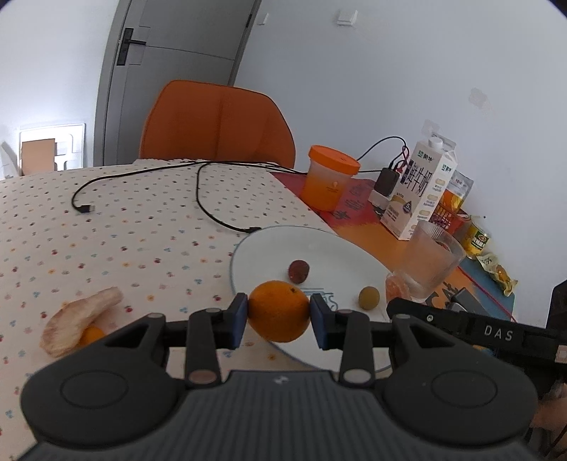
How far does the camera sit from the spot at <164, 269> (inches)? About 10.1 in.
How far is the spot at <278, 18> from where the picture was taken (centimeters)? The spot at <278, 18> sits about 113.0 cm away.
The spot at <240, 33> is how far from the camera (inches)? Approximately 52.3 in.
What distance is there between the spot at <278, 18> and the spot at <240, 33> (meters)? My estimate is 0.327 m.
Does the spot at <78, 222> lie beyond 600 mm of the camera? No
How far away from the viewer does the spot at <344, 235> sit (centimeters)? That's 45.1 cm.
